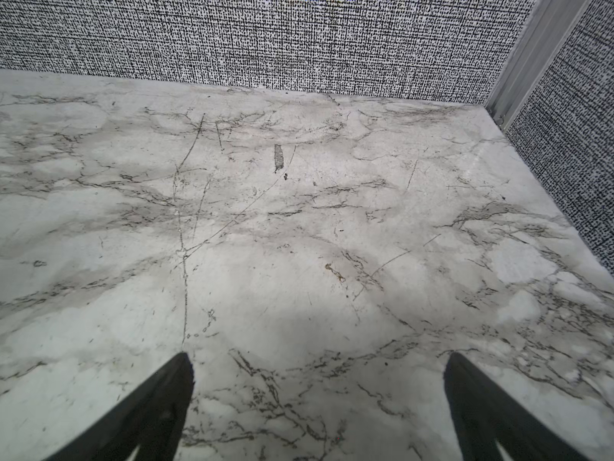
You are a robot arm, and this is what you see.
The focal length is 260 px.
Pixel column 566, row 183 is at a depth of 12.1 inches.
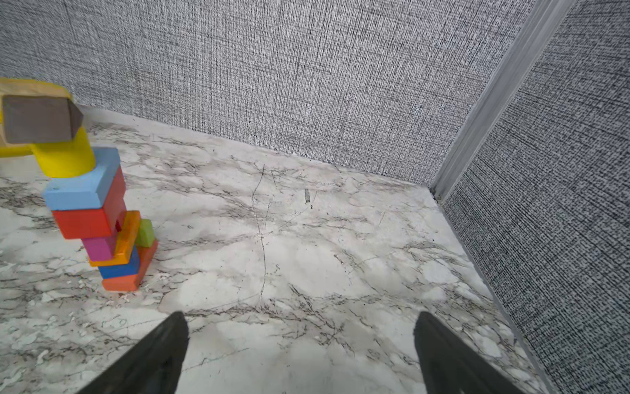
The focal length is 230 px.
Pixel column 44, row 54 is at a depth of 19.7 inches.
